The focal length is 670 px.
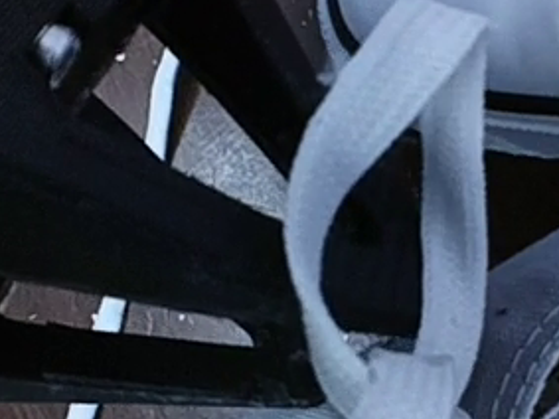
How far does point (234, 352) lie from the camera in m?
0.112

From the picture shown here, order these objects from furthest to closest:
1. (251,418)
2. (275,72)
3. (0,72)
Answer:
1. (251,418)
2. (275,72)
3. (0,72)

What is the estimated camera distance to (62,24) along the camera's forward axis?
6.8 cm

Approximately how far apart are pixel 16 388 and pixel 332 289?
5.2cm

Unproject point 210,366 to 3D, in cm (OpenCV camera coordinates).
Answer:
(-1.2, 2.6, 10.9)

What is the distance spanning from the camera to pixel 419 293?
3.73 inches

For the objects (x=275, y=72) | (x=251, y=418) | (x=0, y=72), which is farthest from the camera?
(x=251, y=418)

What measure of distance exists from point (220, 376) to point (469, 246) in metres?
0.047

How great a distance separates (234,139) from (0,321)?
4.33 inches

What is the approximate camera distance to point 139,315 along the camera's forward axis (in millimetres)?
211

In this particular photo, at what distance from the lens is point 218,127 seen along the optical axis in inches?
7.89

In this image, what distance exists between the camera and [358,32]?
0.133m

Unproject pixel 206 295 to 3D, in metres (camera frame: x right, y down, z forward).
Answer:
(-0.009, 0.010, 0.081)

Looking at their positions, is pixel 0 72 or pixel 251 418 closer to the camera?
pixel 0 72

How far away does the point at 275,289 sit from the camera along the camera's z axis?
84 mm

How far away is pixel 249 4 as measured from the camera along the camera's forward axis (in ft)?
0.304

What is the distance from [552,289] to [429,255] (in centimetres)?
2.1

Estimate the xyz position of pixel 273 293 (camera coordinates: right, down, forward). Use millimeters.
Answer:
(-1, 10, 84)

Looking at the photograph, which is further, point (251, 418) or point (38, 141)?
point (251, 418)

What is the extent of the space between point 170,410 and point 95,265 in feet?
0.446

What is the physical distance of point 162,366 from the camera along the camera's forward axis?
106mm

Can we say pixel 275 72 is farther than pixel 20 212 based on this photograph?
Yes
